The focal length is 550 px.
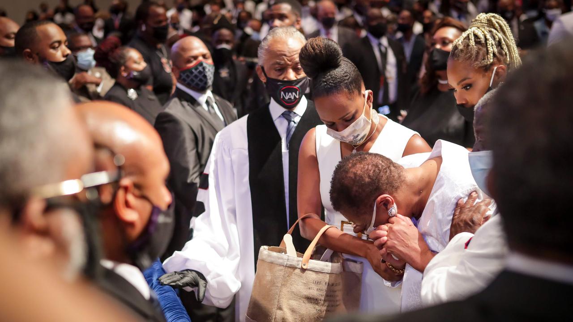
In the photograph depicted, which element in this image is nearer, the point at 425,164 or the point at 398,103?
the point at 425,164

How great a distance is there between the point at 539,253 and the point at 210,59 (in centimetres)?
389

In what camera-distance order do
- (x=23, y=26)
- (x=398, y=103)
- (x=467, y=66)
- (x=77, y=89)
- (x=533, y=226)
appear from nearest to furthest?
(x=533, y=226)
(x=467, y=66)
(x=23, y=26)
(x=77, y=89)
(x=398, y=103)

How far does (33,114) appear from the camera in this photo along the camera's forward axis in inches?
40.6

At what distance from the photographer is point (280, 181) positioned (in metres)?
3.24

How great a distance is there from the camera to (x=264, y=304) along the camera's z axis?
232 centimetres

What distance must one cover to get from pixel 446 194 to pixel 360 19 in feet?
31.4

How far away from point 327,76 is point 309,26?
7670mm

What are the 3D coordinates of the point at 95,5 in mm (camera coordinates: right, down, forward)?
(-4478, -3659, 12953)

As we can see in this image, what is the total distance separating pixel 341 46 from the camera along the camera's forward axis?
23.3 feet

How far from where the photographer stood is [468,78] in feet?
8.86

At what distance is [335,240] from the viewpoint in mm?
2430

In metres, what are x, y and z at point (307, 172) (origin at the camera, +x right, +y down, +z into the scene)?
(0.10, 0.06, 2.78)

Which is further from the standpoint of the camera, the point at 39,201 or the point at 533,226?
the point at 39,201

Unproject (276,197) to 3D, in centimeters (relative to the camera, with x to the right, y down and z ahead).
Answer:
(-6, 21, 322)

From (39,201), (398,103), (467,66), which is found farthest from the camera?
(398,103)

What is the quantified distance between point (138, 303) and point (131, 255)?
12cm

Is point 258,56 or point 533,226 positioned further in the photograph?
point 258,56

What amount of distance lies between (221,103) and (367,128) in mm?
2228

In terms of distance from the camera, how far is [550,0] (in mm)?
8492

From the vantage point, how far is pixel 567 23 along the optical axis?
2.02 meters

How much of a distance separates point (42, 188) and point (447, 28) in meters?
4.10

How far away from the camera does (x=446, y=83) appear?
424 cm
